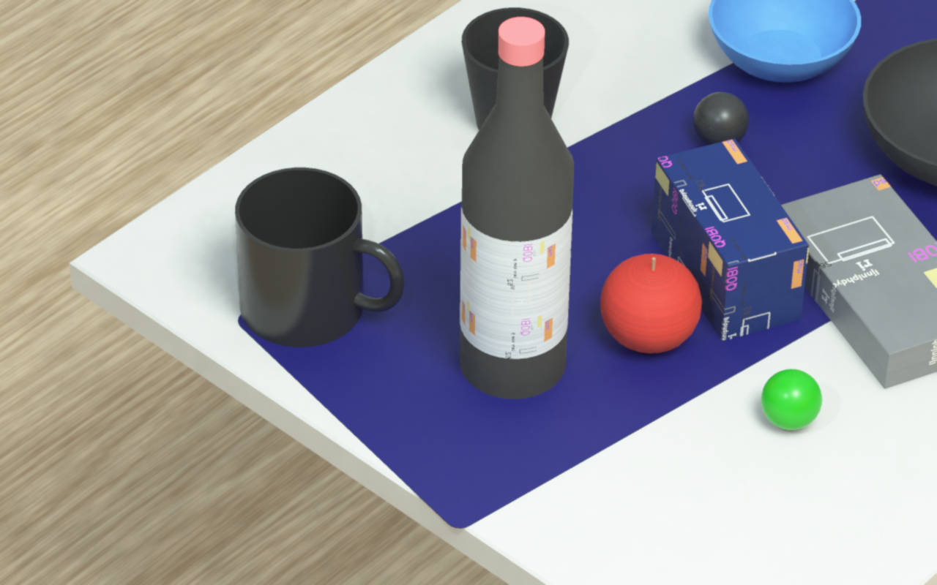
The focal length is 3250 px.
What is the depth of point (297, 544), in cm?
315.6
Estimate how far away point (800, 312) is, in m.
2.354
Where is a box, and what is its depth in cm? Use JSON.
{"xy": [730, 238], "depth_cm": 231.2}
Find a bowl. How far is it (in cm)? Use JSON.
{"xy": [785, 35], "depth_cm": 259.6}
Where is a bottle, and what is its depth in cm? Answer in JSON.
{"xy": [516, 231], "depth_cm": 218.9}
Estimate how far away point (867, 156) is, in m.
2.494
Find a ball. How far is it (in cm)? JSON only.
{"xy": [720, 118], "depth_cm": 247.0}
